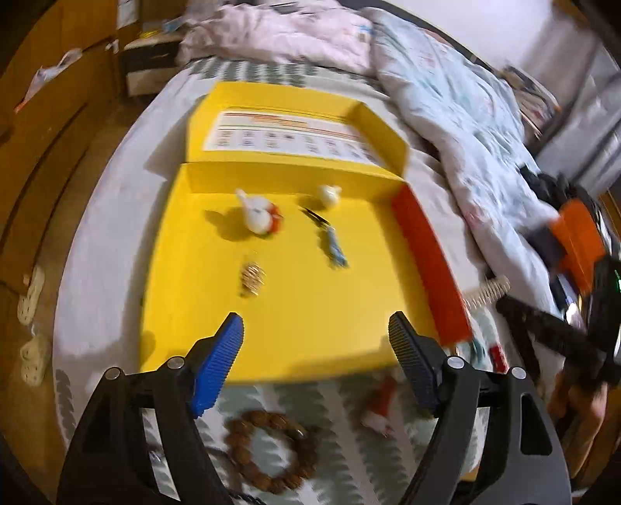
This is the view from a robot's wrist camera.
proximity winner the spot at pixel 417,344 vs the spot at pixel 500,276	The spot at pixel 417,344
proximity winner the spot at pixel 394,164 vs the spot at pixel 238,290	The spot at pixel 238,290
proximity winner the spot at pixel 478,344 vs the spot at pixel 369,110	The spot at pixel 478,344
measured distance the spot at pixel 394,164 to the spot at pixel 238,290	31 centimeters
the spot at pixel 408,347 depth from viewpoint	9 centimeters
true distance the spot at pixel 369,110 to the spot at pixel 500,276	43 centimeters
true distance the spot at pixel 478,344 to the spot at pixel 408,347	29 centimeters
